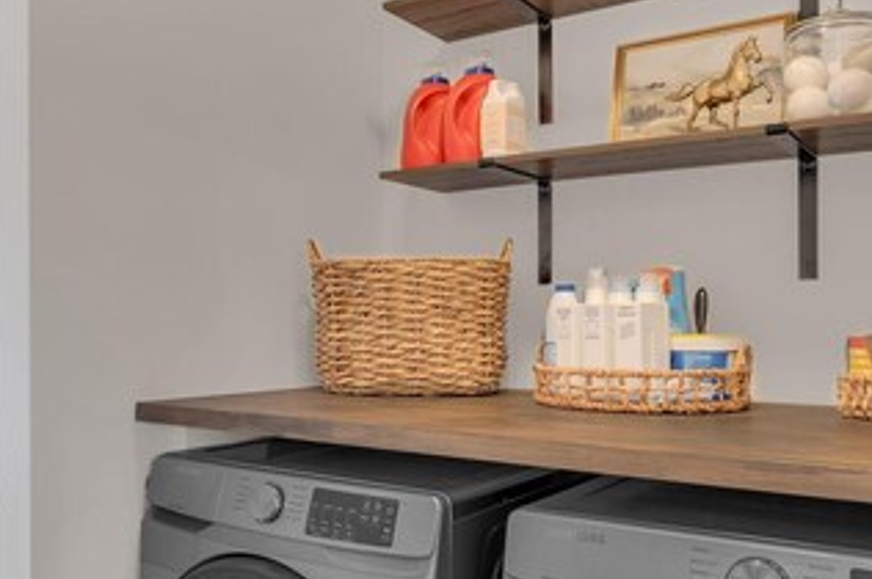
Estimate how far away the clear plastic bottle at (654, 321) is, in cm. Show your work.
Endpoints: (647, 272), (658, 371)
Actual size: about 17.7 cm
Apparent size = sqrt((658 - 647)^2 + (371 - 272)^2) = 100 px
Focal length: about 880 px
Depth = focal length * actual size / apparent size = 880 * 17.7 / 100 = 155.8 cm
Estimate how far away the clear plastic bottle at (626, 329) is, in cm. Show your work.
Endpoints: (623, 277), (627, 370)
Actual size: about 16.8 cm
Apparent size = sqrt((627 - 623)^2 + (370 - 277)^2) = 93 px
Depth = focal length * actual size / apparent size = 880 * 16.8 / 93 = 159.0 cm
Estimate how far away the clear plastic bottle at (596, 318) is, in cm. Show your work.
Endpoints: (595, 267), (594, 369)
Actual size: about 18.8 cm
Apparent size = sqrt((595 - 594)^2 + (369 - 267)^2) = 102 px
Depth = focal length * actual size / apparent size = 880 * 18.8 / 102 = 162.2 cm
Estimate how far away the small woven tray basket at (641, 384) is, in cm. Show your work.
Endpoints: (532, 393), (751, 379)
Actual size: about 38.4 cm
Apparent size = sqrt((751 - 532)^2 + (393 - 379)^2) = 219 px
Depth = focal length * actual size / apparent size = 880 * 38.4 / 219 = 154.3 cm
